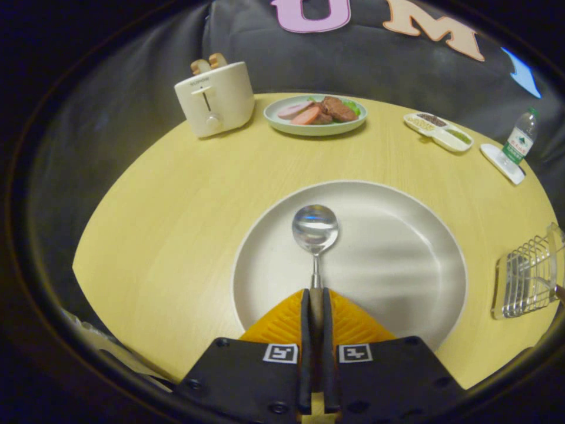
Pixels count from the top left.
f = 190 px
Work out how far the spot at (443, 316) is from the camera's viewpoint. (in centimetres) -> 10.0 cm, roughly.
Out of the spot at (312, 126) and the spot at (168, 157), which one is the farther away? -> The spot at (168, 157) is farther.
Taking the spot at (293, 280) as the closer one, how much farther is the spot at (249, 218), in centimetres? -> Roughly 6.2 cm.
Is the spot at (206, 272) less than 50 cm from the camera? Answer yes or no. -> Yes.
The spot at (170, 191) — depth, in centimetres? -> Approximately 29.4 cm.
